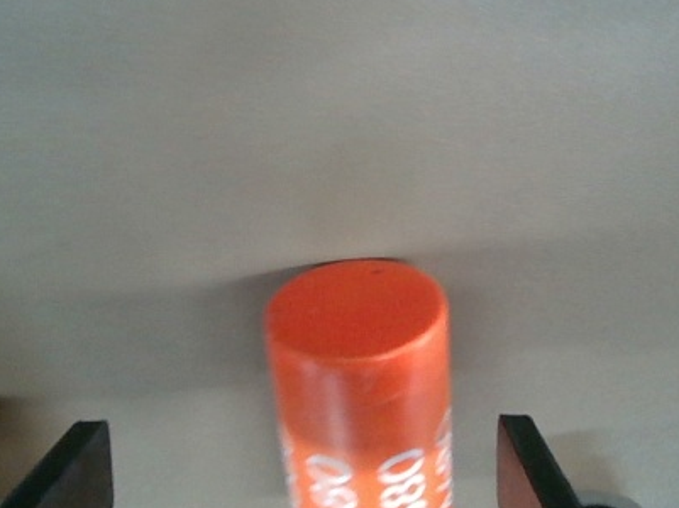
For a straight-on approach to the orange cylinder at (356,329), shift the end effector 12 mm right and 28 mm up.
From where the picture was taken, the orange cylinder at (356,329) is about 159 mm away.
